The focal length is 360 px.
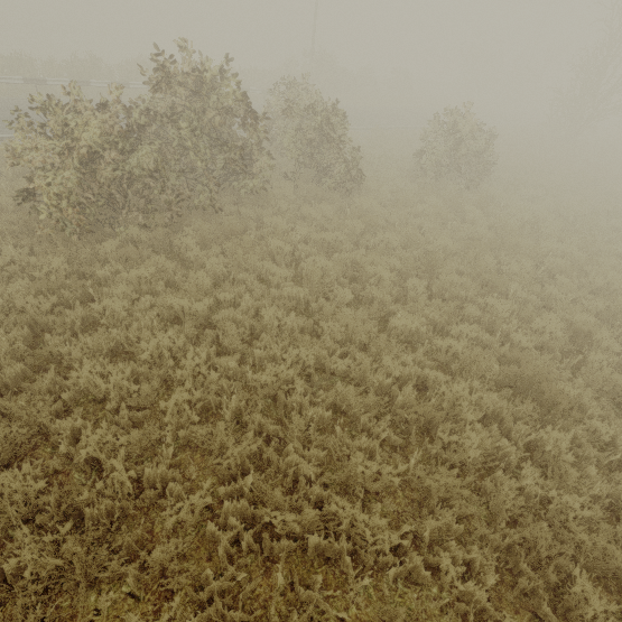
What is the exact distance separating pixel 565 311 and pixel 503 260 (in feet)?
7.99

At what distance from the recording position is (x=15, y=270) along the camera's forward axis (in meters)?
6.52

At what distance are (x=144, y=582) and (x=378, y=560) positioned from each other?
7.54 feet

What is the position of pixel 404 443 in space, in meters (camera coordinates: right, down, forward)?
(1.28, 1.84, 5.02)

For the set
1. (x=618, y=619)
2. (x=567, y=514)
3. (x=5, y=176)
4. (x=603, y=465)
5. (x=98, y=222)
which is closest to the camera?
(x=618, y=619)

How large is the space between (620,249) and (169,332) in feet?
42.4

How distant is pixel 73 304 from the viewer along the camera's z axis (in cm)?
627

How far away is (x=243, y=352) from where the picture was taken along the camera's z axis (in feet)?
19.5

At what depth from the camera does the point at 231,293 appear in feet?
22.2

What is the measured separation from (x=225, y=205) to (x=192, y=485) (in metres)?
7.69

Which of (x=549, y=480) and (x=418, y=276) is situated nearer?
(x=549, y=480)

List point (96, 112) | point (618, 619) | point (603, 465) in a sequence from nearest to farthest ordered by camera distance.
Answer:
point (618, 619) < point (603, 465) < point (96, 112)

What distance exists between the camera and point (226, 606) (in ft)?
10.9

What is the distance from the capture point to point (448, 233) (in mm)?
10626

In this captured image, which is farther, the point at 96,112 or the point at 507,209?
the point at 507,209

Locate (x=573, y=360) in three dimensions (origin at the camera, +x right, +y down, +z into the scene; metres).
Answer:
(4.77, 0.90, 6.69)

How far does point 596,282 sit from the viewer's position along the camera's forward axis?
9053 millimetres

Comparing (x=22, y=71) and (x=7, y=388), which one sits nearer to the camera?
(x=7, y=388)

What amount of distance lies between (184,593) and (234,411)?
79.4 inches

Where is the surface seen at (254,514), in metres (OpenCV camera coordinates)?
(-0.61, 2.18, 3.80)

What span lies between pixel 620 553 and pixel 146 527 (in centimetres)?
482
